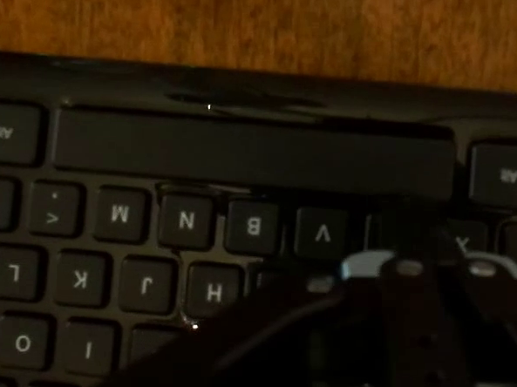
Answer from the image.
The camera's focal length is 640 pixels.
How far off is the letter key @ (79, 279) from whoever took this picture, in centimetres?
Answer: Approximately 17.9 cm
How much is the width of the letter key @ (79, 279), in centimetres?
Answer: Approximately 1.3 cm
